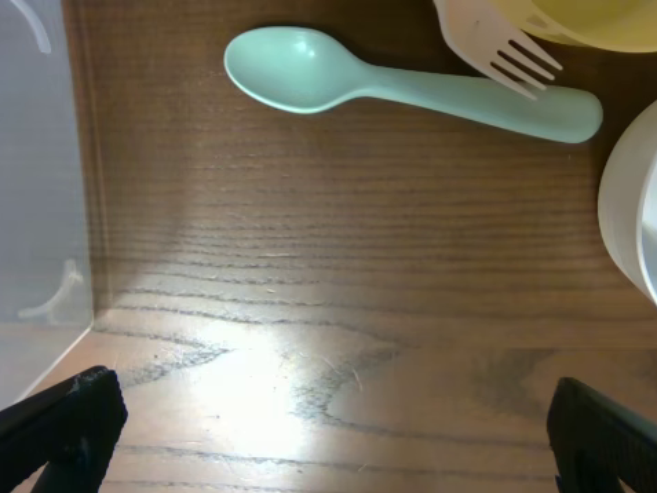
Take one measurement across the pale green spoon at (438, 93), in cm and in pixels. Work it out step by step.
Physical span ≈ 16.0 cm
Opposite edges: (224, 58), (600, 120)
Span in pixels = √((600 - 224)² + (120 - 58)²) = 381 px
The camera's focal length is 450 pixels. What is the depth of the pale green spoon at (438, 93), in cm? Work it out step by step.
Depth = focal length × physical span / span in pixels = 450 × 16.0 / 381 = 18.9 cm
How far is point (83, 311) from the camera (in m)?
0.21
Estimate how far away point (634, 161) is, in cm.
16.8
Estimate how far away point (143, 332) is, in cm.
21.8
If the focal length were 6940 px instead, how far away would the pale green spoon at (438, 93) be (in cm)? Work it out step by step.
Depth = focal length × physical span / span in pixels = 6940 × 16.0 / 381 = 291.4 cm
